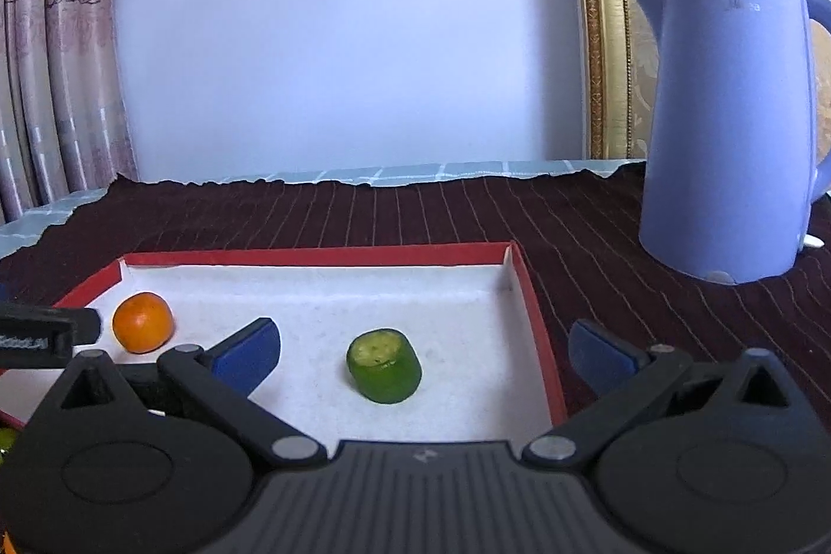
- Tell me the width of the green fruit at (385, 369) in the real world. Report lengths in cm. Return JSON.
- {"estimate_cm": 3.1}
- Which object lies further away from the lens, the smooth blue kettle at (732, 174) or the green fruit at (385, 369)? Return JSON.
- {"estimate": "smooth blue kettle"}
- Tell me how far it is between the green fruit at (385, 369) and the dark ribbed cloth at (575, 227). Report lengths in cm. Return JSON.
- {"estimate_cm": 25.2}
